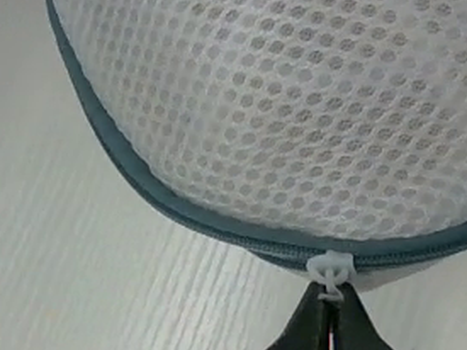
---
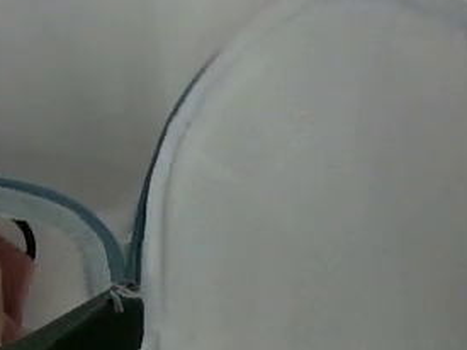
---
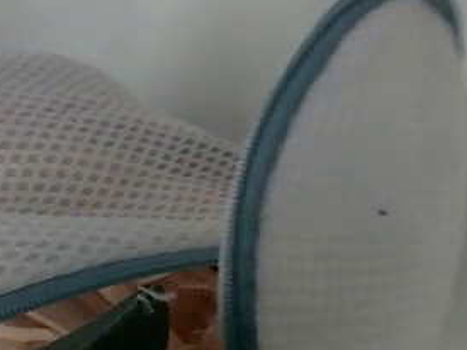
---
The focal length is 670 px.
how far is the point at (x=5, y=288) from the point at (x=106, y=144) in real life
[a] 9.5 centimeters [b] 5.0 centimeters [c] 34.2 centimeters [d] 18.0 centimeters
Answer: [b]
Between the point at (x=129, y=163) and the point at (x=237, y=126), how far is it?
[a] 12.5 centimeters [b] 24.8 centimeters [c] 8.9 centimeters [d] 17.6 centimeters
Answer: [a]
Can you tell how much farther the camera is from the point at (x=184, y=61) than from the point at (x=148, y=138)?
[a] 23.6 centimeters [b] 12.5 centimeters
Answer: [b]
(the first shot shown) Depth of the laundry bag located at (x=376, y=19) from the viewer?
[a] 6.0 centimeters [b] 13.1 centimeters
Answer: [b]
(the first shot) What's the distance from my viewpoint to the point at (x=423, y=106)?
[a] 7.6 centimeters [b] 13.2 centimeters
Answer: [b]
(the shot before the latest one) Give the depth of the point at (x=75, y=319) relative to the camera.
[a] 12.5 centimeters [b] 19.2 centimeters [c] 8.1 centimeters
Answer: [a]
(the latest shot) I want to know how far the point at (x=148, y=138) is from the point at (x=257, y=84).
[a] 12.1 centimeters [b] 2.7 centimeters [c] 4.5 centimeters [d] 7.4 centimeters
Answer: [a]
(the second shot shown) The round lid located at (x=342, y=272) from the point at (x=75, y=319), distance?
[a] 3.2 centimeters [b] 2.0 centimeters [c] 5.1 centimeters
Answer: [c]
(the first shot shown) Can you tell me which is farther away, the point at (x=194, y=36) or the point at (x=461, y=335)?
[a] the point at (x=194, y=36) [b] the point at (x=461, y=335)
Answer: [b]
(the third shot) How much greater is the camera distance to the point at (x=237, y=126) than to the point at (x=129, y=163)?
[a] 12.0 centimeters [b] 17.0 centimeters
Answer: [a]
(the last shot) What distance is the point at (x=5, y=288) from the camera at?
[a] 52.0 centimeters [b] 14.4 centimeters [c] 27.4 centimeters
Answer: [b]
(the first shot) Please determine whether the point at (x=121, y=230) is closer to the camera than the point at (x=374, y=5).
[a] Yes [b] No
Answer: [b]
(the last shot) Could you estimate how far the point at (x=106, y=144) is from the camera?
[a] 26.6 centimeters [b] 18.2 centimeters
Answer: [b]
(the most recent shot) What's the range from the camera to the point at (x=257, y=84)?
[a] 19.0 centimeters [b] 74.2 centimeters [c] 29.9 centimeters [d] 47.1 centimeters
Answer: [c]
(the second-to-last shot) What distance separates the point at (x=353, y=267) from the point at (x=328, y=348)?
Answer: 1.7 centimeters
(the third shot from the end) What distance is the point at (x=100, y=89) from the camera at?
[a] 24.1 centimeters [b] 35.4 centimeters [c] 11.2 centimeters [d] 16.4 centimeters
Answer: [d]
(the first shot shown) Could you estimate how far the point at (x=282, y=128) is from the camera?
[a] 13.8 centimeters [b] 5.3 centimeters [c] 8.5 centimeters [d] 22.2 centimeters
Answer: [a]
